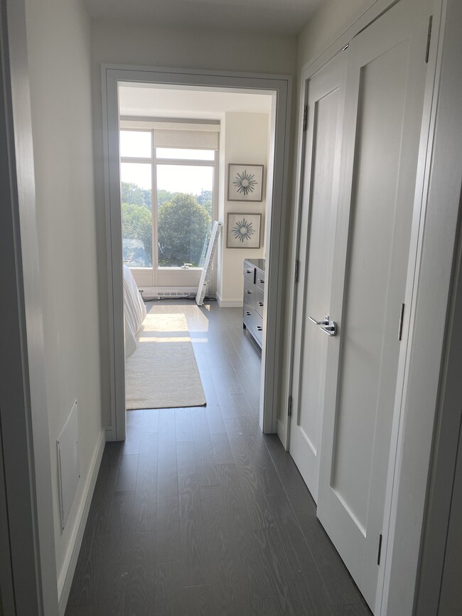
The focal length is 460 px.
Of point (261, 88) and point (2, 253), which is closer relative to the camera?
point (2, 253)

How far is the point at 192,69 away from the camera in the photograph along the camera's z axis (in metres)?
2.56

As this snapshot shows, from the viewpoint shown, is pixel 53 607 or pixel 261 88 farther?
pixel 261 88

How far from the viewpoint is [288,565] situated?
193 cm

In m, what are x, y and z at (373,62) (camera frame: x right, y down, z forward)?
(0.51, -0.88, 1.66)

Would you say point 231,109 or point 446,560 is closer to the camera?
point 446,560

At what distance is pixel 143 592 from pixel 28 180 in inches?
61.3

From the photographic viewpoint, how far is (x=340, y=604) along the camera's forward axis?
5.70 feet

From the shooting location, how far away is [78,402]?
2090 millimetres

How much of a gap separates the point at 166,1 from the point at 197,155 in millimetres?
5056

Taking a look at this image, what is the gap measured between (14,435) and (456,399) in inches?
44.8

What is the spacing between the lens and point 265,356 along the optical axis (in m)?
2.97

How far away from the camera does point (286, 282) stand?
9.39 ft

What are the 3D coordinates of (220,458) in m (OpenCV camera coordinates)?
(-0.06, 0.89, 2.73)

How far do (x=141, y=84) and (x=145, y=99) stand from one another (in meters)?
3.55

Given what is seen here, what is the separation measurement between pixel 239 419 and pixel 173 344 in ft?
6.09

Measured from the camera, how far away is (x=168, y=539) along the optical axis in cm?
206

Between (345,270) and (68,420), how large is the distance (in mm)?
1279

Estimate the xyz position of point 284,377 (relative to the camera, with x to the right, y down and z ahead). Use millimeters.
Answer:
(341, 443, 2926)

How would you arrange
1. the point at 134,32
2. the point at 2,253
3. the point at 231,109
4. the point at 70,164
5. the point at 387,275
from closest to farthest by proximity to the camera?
the point at 2,253 → the point at 387,275 → the point at 70,164 → the point at 134,32 → the point at 231,109

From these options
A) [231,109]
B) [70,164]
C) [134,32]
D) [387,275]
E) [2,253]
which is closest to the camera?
[2,253]

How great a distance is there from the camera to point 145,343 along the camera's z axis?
4.95 m

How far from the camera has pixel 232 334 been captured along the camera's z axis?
17.8 ft
